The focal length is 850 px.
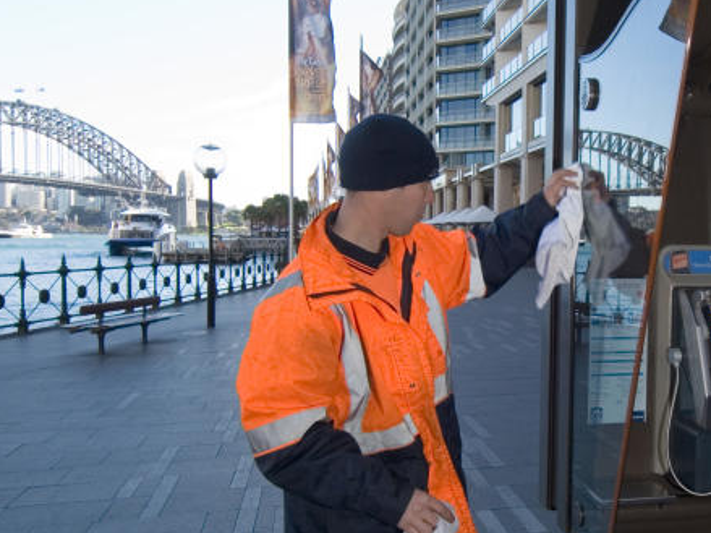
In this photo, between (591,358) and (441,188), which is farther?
(441,188)

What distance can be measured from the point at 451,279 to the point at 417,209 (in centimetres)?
33

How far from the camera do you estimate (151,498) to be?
555 centimetres

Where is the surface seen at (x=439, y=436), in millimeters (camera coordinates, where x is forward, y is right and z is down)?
(2259, 231, 455)

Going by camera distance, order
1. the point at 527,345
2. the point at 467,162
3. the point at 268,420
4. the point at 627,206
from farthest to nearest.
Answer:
the point at 467,162, the point at 527,345, the point at 627,206, the point at 268,420

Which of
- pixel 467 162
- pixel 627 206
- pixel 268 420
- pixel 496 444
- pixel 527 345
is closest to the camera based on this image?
pixel 268 420

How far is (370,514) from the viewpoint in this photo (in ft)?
6.39

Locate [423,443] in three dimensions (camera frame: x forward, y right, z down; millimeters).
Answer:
(2222, 185, 463)

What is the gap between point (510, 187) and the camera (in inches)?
1827

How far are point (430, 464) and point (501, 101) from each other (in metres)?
44.9

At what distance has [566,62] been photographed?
2808mm

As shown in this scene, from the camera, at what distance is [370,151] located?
2.20m

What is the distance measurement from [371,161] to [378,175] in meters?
0.04

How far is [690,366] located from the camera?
2.60 m

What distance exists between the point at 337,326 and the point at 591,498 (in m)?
1.18

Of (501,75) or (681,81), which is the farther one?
(501,75)

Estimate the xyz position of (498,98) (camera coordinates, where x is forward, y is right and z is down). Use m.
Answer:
(45.83, 7.90, -9.25)

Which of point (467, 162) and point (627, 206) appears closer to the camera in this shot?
point (627, 206)

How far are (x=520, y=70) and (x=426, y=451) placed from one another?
130 feet

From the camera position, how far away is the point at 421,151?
7.42 feet

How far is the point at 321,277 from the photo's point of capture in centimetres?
212

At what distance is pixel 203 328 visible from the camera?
632 inches

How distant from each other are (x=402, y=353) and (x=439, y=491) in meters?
0.40
